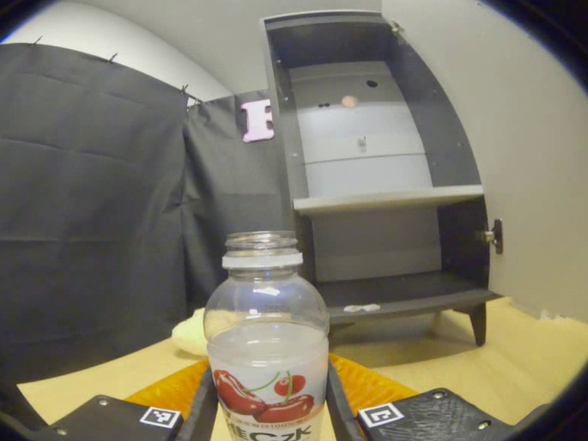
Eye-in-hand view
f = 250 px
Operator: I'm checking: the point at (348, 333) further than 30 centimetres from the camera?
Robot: Yes
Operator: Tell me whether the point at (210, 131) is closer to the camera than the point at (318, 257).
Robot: No
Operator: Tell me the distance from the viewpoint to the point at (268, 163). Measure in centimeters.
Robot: ~112.9 centimetres
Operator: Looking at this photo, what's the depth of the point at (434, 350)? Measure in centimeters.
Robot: ~37.1 centimetres
